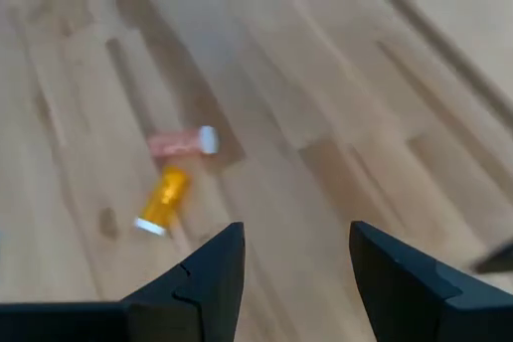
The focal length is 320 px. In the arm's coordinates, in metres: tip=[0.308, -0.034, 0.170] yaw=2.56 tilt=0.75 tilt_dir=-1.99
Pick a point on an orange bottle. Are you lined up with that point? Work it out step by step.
Orange bottle: at (153, 220)
Spot straight below the gripper: (316, 277)
Offset right in the picture ≈ -0.142 m
Offset up in the picture ≈ 0.048 m
Picture right, in the arm's axes = (cos(yaw), sin(yaw)) = (cos(2.56), sin(2.56)) = (-0.836, 0.549)
Picture up, in the arm's axes = (-sin(yaw), cos(yaw)) = (-0.549, -0.836)
Move = offset right × picture right + offset up × picture up = -0.142 × (-0.836, 0.549) + 0.048 × (-0.549, -0.836) = (0.092, -0.118) m
New position = tip + move = (0.308, -0.034) + (0.092, -0.118) = (0.400, -0.152) m
Distance to move = √(0.092² + (-0.118)²) = 0.150 m
Lined up (within 0.02 m)? 0.150 ≥ 0.02, so no
